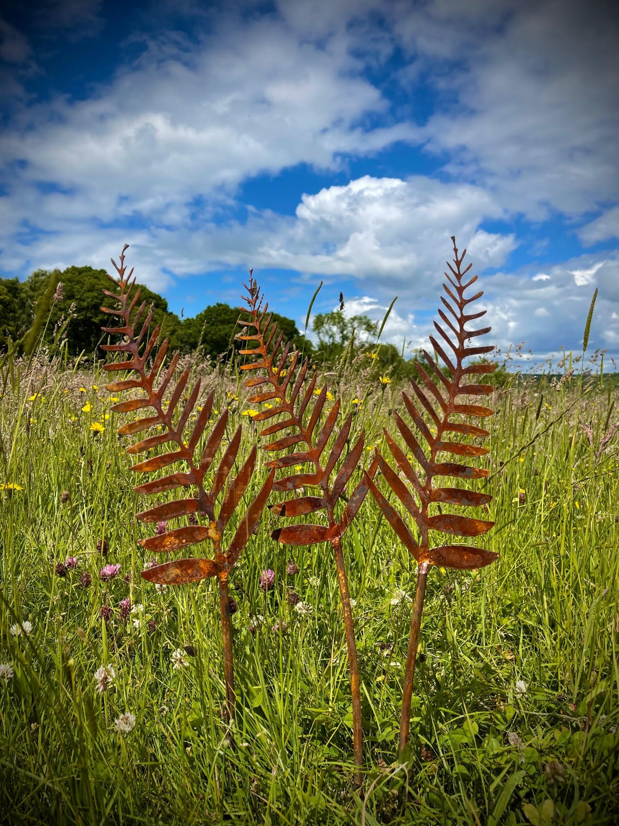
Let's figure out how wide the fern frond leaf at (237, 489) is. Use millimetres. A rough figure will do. 25
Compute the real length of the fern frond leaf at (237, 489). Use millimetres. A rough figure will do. 140
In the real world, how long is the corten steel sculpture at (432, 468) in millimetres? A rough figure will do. 813
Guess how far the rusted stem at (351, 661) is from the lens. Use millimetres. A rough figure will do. 913
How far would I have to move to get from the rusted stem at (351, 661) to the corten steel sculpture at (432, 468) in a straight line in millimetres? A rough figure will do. 338
